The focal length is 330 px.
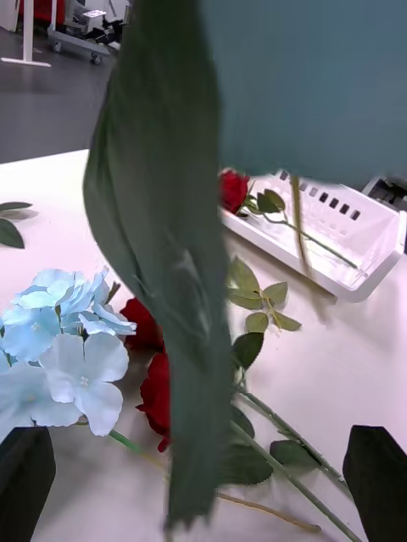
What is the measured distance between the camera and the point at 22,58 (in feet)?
12.094

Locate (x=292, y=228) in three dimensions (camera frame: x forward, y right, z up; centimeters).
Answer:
(67.7, 18.6, 8.8)

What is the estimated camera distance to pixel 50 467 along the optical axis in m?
0.103

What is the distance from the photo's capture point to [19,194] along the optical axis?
0.478 meters

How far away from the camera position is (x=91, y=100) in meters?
3.496

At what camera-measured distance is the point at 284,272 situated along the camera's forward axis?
1.815 feet

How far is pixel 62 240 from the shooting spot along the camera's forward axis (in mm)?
430

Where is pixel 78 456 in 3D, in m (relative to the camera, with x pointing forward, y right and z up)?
(0.246, -0.092, -0.139)

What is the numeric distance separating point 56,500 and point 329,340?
1.191ft

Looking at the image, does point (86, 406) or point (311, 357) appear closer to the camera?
point (86, 406)

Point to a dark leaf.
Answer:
[161, 279]

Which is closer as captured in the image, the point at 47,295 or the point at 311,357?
the point at 47,295

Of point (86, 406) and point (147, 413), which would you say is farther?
point (147, 413)

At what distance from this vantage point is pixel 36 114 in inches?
108.04

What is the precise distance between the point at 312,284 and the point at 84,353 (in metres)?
0.435

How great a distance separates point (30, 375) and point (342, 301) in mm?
493

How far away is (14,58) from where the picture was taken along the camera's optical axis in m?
3.573

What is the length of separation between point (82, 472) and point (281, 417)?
0.628 feet

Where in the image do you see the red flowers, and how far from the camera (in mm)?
(159,380), 259 mm
